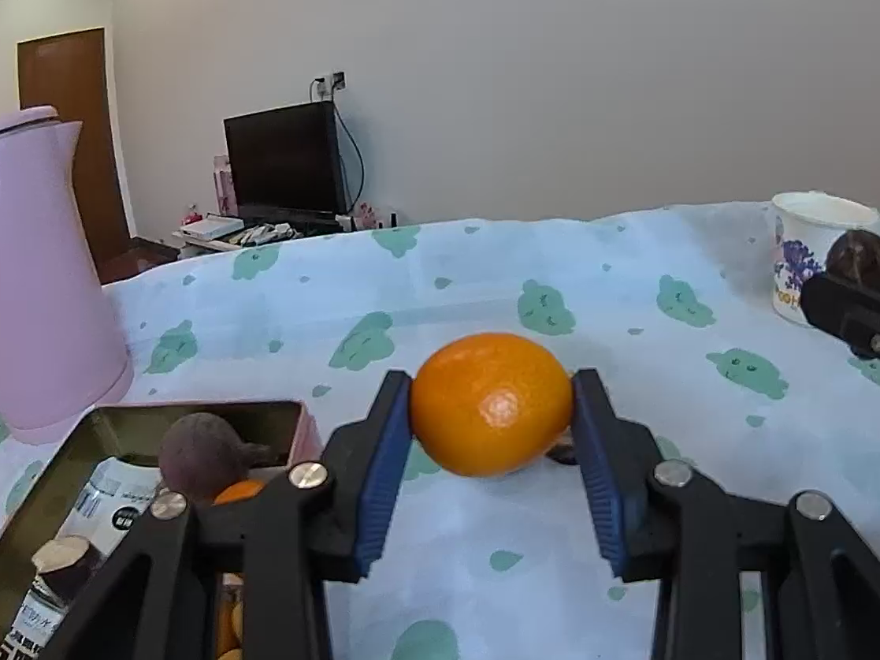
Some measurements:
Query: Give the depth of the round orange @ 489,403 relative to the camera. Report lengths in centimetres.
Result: About 10.1 centimetres
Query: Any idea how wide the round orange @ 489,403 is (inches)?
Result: About 1.5 inches
